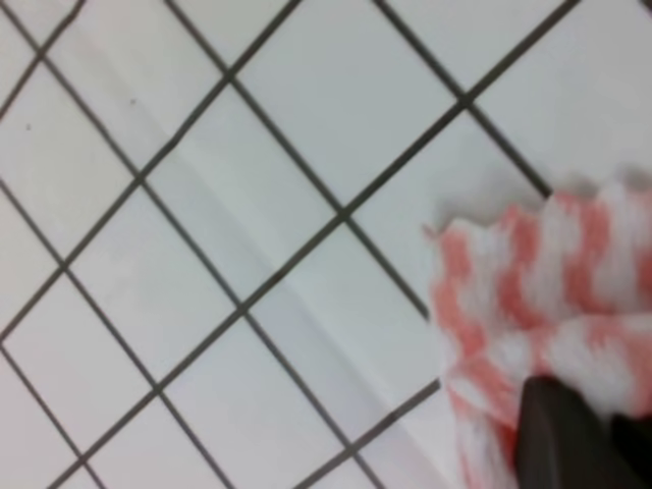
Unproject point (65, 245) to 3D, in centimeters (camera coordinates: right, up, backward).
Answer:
(-7.4, 0.5, -18.6)

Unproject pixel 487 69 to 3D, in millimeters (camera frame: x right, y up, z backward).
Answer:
(39, 43, -140)

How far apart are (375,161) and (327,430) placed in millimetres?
71

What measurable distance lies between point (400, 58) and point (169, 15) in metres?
0.06

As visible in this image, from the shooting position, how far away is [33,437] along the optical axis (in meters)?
0.20

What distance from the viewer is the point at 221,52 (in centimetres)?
16.2

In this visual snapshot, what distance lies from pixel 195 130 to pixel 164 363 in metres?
0.07

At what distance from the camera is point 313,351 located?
0.16 meters

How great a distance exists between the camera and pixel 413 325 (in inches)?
5.99

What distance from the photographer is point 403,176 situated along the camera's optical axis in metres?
0.15

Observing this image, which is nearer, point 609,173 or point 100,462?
point 609,173

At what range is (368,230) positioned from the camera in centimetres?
15.4

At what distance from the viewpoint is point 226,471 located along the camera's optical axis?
0.17 m

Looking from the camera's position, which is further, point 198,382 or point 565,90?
point 198,382

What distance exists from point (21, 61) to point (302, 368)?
0.402 ft

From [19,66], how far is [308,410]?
0.431ft

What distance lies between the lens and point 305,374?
0.17 meters

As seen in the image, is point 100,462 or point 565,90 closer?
point 565,90

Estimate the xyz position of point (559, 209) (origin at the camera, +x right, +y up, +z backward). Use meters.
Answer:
(0.053, 0.012, -0.136)

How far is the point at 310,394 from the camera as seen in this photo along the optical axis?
0.17 metres
